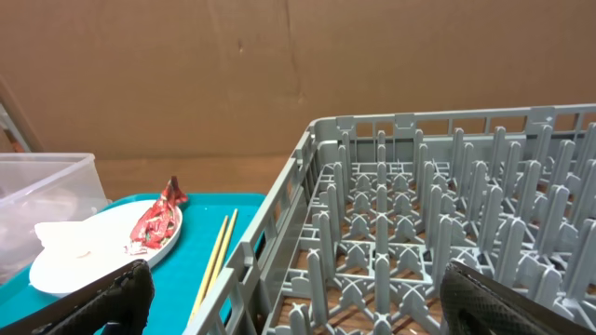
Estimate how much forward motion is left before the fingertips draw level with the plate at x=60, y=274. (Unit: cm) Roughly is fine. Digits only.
22
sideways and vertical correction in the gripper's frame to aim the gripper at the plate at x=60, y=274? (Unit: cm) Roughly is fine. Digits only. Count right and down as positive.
(-30, 21)
